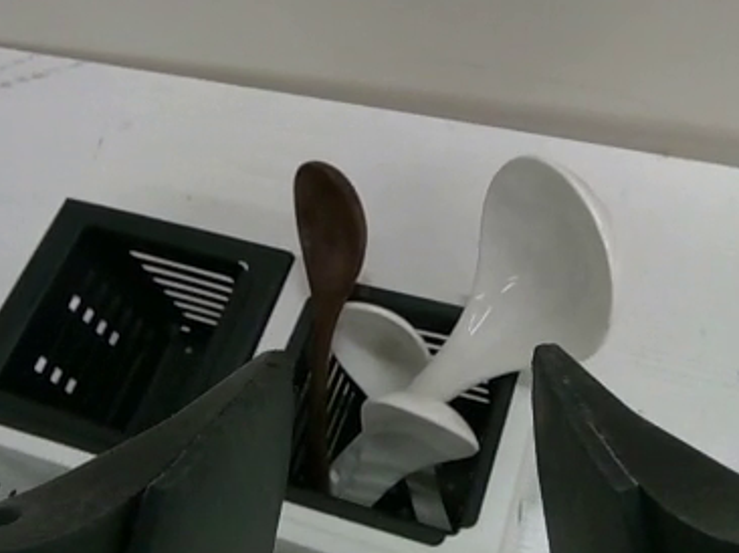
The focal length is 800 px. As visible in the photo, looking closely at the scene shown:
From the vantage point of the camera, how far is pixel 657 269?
0.434 m

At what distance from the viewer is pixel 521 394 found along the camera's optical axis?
0.280m

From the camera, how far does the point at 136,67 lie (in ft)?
1.853

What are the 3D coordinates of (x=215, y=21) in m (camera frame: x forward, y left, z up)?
(0.496, 0.094, 0.157)

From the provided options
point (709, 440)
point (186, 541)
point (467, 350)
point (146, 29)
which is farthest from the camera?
point (146, 29)

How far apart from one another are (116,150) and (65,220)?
0.194 meters

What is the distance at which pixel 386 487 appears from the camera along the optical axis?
322mm

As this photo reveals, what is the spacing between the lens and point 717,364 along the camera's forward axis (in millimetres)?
405

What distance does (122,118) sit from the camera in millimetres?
540

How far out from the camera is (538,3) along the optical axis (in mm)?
407

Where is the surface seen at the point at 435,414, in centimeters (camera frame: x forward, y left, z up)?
(26.3, -2.2, -4.5)

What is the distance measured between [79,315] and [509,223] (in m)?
0.199

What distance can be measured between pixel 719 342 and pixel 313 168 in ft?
0.851

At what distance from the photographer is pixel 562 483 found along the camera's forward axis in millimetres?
105

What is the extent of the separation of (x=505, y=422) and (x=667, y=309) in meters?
0.190

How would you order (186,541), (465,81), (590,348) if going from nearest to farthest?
(186,541) → (590,348) → (465,81)

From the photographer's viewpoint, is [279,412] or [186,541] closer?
[186,541]

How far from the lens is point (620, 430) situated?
0.317 ft

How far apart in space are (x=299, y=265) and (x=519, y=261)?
97mm

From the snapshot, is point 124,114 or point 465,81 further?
point 124,114

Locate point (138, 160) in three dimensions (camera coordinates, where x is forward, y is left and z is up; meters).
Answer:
(0.522, 0.147, 0.074)

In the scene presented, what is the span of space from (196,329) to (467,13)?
223 mm

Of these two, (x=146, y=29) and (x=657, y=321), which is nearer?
(x=657, y=321)
